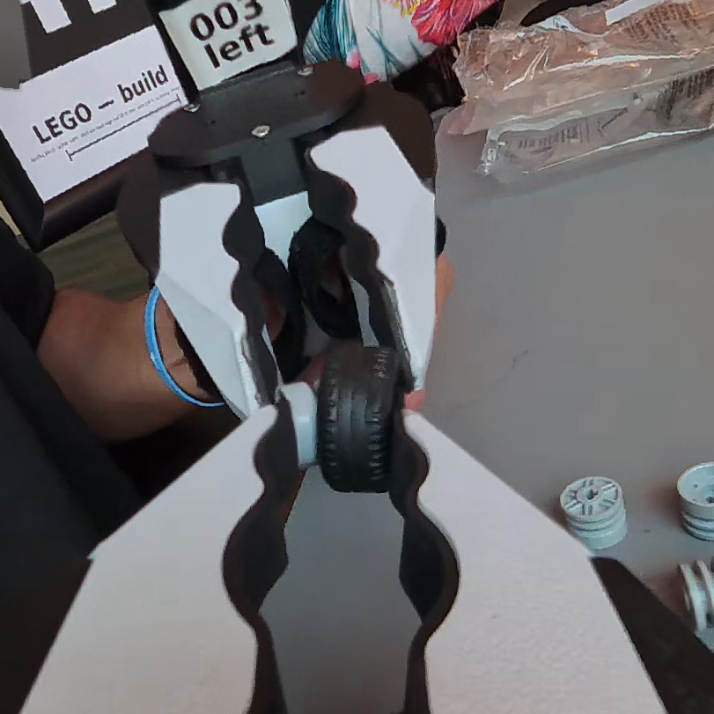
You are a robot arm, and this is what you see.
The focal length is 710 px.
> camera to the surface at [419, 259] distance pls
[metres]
From the lens, the surface at [419, 259] is about 0.180 metres away.
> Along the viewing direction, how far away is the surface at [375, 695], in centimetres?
The z-distance from the camera to the surface at [375, 695] is 19.1 centimetres.
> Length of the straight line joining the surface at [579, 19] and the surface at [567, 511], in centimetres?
The vector from the surface at [579, 19] to the surface at [567, 511] has a length of 45.3 centimetres.
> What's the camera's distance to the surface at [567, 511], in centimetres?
The camera is separated from the surface at [567, 511] by 20.7 centimetres.
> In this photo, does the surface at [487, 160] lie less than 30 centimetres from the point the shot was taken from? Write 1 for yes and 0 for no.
0
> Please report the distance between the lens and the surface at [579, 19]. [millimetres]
The depth of the surface at [579, 19] is 555 millimetres.
